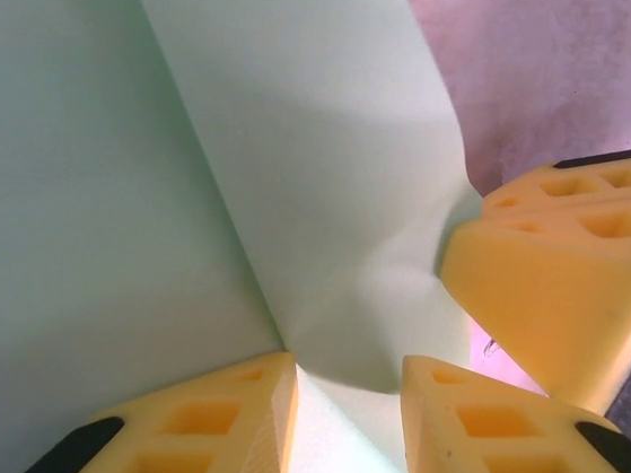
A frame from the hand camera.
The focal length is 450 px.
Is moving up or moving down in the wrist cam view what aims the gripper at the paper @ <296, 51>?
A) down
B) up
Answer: B) up
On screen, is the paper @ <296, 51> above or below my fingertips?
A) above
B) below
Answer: A) above
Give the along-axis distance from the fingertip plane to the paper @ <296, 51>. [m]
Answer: 0.009 m
